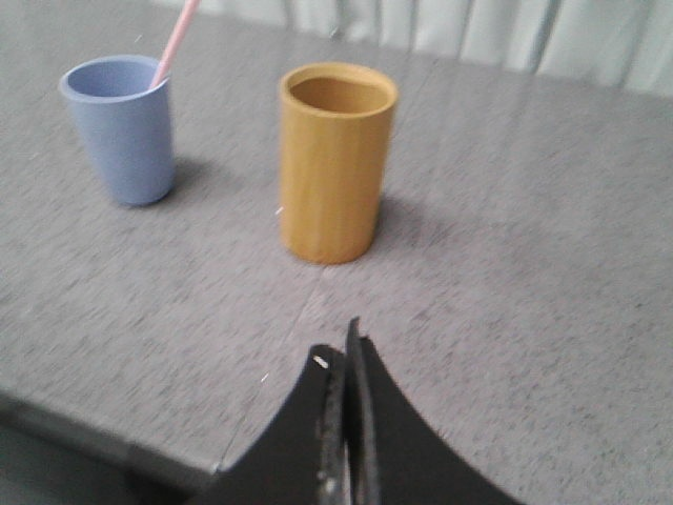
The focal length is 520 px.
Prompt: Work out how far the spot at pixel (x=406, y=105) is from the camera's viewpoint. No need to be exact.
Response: approx. 636 mm

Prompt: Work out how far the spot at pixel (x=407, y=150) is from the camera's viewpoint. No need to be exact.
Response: approx. 557 mm

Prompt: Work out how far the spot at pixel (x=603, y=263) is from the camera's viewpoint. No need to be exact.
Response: approx. 433 mm

